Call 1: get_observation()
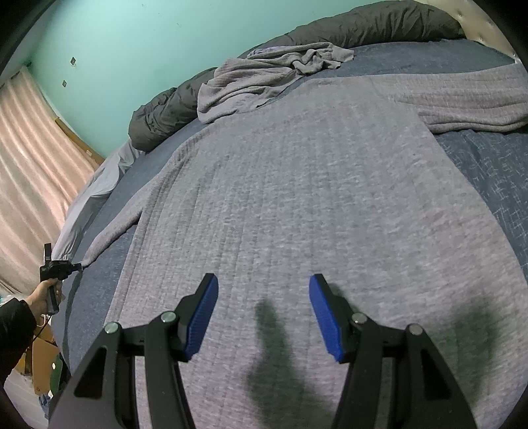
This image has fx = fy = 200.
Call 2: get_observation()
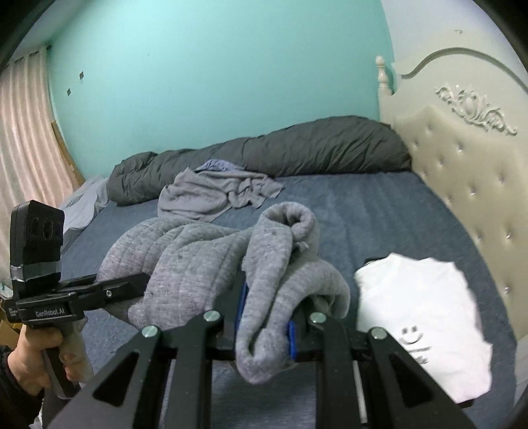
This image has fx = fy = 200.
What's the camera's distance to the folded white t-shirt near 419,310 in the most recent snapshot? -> I'd estimate 9.8 inches.
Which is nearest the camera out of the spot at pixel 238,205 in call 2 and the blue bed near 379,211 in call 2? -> The blue bed near 379,211 in call 2 sits closer.
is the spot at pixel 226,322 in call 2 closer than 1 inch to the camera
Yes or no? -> No.
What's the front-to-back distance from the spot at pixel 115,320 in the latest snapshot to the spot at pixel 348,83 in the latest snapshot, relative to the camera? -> The spot at pixel 348,83 in the latest snapshot sits 15.5 inches further back.
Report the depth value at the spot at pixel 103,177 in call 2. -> Close to 52.3 inches.
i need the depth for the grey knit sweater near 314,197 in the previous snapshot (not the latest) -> Roughly 6.9 inches from the viewpoint.
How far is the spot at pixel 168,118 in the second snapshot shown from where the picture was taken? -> Roughly 42.9 inches from the viewpoint.
